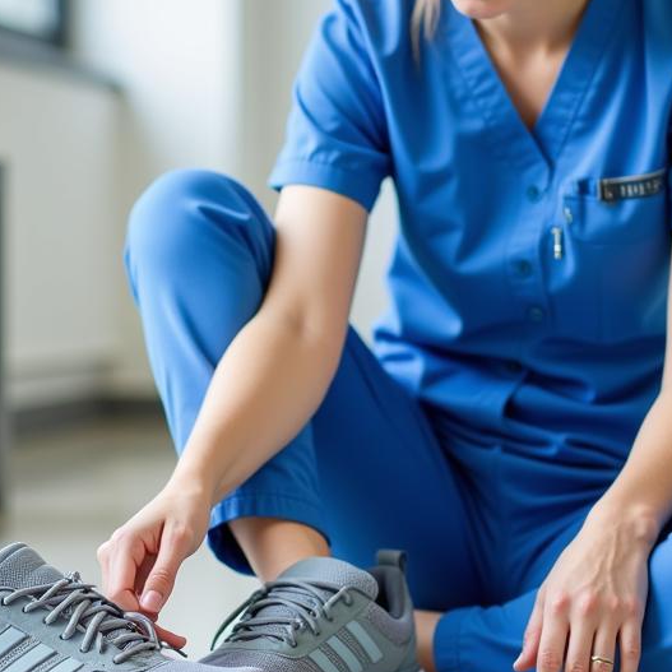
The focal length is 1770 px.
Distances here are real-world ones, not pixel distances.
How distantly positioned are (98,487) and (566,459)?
5.27 ft

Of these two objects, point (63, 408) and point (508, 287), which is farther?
point (63, 408)

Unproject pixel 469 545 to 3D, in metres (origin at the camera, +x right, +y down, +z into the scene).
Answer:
(0.12, 0.18, 1.53)

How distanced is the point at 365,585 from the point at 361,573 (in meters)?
0.01

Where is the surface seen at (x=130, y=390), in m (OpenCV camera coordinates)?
(-0.52, 0.14, 4.50)

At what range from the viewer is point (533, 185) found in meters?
1.51

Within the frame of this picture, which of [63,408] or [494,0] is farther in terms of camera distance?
[63,408]

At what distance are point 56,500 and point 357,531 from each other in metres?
1.37

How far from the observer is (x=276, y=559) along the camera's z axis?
1346 mm

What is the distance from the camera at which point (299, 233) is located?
4.88 feet

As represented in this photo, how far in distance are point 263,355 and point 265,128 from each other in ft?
10.9

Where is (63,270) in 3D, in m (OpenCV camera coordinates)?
(-0.65, -0.15, 4.19)

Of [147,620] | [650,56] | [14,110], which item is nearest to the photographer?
[147,620]

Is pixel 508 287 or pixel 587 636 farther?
pixel 508 287

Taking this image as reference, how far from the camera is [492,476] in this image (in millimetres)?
1514

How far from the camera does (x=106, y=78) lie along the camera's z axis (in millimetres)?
4421

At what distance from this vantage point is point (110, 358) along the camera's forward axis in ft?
14.8

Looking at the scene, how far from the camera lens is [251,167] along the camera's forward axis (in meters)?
4.58

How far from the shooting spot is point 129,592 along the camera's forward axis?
121cm

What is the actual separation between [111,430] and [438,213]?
2796 millimetres

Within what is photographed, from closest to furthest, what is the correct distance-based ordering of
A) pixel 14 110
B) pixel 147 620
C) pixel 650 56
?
1. pixel 147 620
2. pixel 650 56
3. pixel 14 110

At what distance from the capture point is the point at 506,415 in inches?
60.1

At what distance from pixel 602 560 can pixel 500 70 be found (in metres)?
0.48
